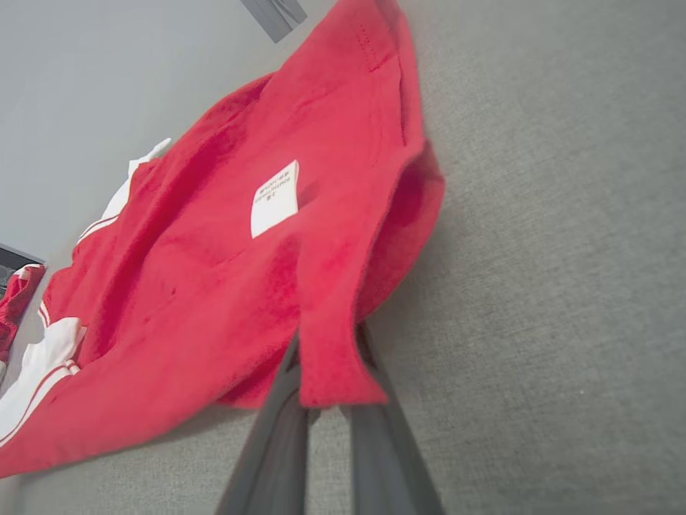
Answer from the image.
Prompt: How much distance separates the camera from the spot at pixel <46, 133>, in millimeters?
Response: about 621mm

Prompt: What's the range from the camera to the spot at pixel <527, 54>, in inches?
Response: about 6.0in

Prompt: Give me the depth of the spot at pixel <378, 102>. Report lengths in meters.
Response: about 0.179m

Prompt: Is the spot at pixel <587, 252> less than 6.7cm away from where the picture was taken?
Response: no

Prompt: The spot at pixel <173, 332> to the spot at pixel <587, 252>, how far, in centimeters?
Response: about 18.4cm

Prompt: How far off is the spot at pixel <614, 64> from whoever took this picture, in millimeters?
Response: about 128mm

